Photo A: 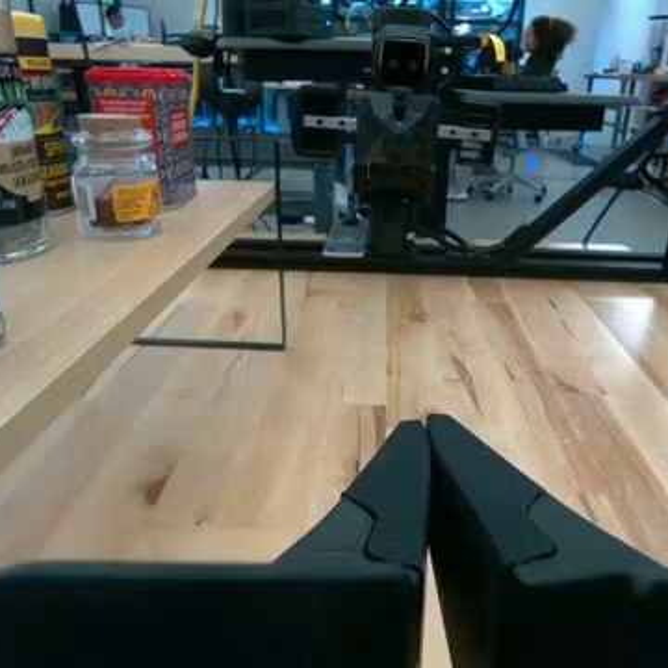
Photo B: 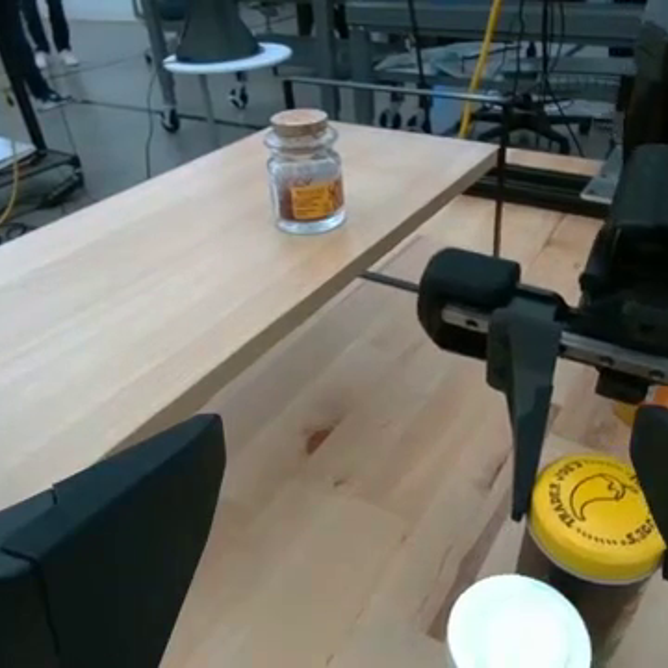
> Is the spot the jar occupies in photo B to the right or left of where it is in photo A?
right
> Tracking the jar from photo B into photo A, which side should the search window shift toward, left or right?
left
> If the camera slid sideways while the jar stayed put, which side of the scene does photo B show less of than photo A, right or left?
right
